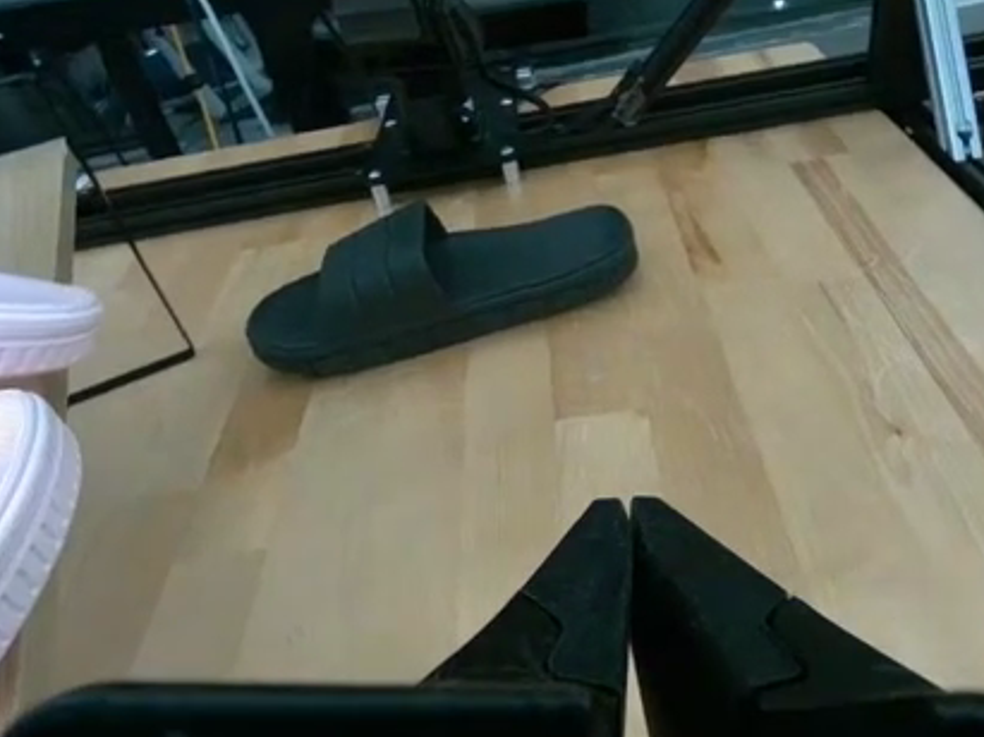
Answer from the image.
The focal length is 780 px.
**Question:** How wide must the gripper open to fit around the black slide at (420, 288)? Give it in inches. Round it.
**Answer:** 3 in.

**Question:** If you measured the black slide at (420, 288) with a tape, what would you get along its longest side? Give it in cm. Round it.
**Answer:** 24 cm.

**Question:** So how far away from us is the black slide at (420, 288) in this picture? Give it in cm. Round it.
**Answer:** 43 cm.

